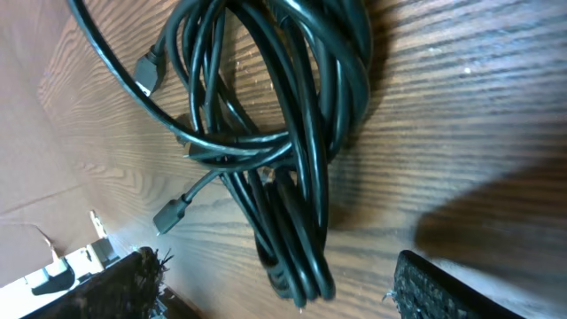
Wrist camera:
- How much reach is still needed along the approach axis to get level with the plug seen at (x=151, y=65) in centimetres? Roughly is fine.
- Looks like 11 cm.
- how far is the plug seen at (x=151, y=65) off the gripper line vertically in the hand cam
(in centimetres) Roughly is fine.
- About 5 cm up.
- Right or left: which way to slide the gripper toward the plug seen at (x=151, y=65)?
- left
